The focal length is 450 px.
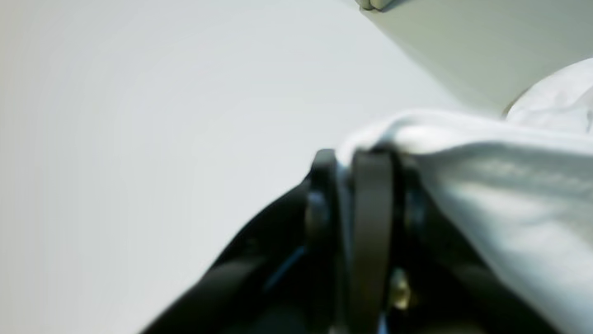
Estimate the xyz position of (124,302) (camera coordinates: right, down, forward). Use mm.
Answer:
(-88, 71, 244)

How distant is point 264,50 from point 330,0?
0.072 m

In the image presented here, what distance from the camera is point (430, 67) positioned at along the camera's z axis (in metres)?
0.318

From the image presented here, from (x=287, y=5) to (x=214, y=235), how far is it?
19.8 centimetres

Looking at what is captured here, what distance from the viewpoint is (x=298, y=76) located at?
325 mm

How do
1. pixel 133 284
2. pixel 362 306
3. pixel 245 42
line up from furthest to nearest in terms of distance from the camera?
pixel 245 42
pixel 133 284
pixel 362 306

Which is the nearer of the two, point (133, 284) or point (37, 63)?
point (133, 284)

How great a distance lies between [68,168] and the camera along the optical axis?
11.72 inches

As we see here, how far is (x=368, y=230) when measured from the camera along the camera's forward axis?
90 mm

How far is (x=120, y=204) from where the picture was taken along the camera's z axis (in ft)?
0.918

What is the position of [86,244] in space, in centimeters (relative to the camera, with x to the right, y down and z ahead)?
(-11.5, 4.4, 26.6)

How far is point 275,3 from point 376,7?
8.0cm

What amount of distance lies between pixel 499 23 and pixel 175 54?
0.243 m

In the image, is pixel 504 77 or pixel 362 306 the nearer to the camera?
pixel 362 306

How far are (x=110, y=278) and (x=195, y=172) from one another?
76 mm

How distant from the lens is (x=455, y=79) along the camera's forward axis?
12.21 inches

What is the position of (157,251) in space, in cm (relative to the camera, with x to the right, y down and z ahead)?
(-7.6, 4.8, 26.0)

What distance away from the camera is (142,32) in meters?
0.362

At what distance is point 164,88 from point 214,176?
0.083 meters

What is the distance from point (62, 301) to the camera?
24.8 centimetres

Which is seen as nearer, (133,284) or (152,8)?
(133,284)

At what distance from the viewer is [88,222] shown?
274 mm

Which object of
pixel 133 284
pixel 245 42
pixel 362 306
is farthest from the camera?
pixel 245 42
